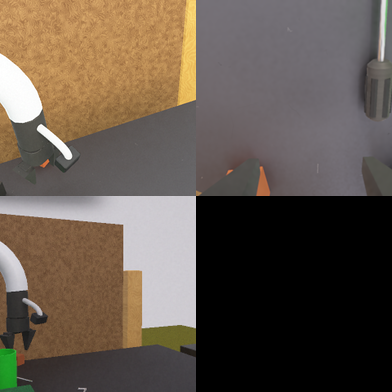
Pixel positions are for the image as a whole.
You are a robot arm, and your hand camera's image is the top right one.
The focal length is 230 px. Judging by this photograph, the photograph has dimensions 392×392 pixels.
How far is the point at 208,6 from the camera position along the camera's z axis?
150 mm

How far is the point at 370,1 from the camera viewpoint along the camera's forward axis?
14.3 centimetres

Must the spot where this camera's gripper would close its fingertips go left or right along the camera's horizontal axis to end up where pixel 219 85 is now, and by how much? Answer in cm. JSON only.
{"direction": "left", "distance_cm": 6.3}

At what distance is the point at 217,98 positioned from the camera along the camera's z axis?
0.178 m

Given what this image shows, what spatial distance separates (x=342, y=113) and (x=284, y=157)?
62mm

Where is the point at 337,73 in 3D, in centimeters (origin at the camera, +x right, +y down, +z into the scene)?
(3.1, -1.7, 16.4)

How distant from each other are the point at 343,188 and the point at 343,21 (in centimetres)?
14.5

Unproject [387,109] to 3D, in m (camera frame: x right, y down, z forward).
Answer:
(0.063, 0.008, 0.154)

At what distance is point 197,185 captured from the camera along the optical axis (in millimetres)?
217

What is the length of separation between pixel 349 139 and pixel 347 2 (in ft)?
0.340

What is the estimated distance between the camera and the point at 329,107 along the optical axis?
0.175 m

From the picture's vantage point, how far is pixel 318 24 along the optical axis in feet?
0.494

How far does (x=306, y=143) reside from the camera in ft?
0.625

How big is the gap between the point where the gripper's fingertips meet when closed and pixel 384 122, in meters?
0.086

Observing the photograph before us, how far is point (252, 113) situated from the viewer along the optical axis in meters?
0.182

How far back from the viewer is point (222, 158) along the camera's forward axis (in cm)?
20.2

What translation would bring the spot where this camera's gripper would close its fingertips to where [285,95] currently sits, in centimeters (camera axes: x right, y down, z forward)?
(-1.5, -3.6, 5.4)

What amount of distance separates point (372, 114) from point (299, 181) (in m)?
0.096

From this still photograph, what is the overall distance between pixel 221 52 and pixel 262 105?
0.156ft

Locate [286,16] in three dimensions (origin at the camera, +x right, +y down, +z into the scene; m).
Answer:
(-0.005, -0.053, 0.150)

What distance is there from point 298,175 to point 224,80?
103mm
